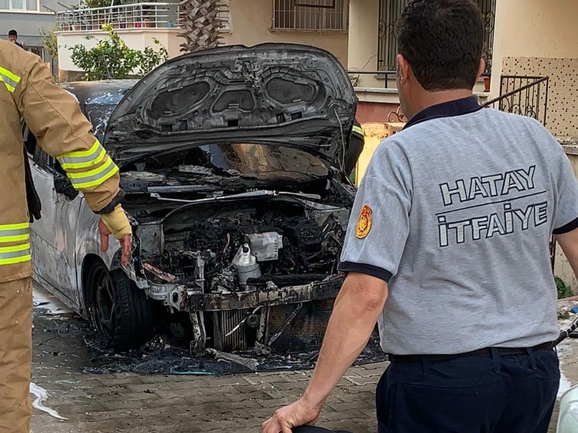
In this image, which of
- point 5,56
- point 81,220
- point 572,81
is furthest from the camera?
point 572,81

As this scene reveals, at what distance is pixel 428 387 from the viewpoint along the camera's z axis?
2.39 m

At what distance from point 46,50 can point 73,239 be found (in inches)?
1064

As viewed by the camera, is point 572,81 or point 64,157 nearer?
point 64,157

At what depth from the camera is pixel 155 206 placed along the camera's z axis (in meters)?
6.25

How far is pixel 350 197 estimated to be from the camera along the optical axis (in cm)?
666

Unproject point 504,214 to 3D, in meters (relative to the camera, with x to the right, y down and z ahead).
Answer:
(0.57, 0.00, 2.41)

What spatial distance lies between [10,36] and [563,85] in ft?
25.6

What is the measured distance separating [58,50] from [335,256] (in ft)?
74.4

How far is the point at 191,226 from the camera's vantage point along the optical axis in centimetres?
622

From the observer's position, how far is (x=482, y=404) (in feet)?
7.79

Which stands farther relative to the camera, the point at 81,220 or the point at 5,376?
the point at 81,220

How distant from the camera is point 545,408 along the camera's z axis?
251cm

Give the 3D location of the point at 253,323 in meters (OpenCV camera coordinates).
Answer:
(-0.23, 0.69, 5.86)

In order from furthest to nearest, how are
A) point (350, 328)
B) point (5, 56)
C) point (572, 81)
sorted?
point (572, 81)
point (5, 56)
point (350, 328)

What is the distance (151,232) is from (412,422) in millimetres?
3777

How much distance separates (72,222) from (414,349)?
14.4 ft

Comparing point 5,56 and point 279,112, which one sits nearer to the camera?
point 5,56

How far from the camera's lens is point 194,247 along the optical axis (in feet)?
20.0

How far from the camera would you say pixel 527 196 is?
2455 millimetres

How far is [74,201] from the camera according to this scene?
21.0 feet

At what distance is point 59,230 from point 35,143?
103 cm

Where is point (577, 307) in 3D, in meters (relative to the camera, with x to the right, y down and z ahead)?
(2.22, 0.70, 7.09)
